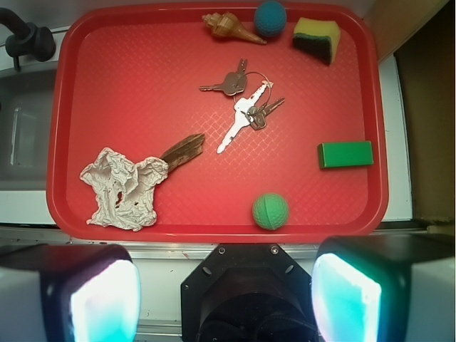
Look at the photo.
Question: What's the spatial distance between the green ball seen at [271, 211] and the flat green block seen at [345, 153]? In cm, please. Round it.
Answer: 12cm

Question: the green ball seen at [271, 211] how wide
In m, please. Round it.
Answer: 0.04m

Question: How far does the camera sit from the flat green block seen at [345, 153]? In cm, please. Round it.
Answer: 28cm

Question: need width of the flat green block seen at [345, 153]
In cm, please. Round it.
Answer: 3cm

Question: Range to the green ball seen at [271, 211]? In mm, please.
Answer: 257mm

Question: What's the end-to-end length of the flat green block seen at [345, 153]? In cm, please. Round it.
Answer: 7cm

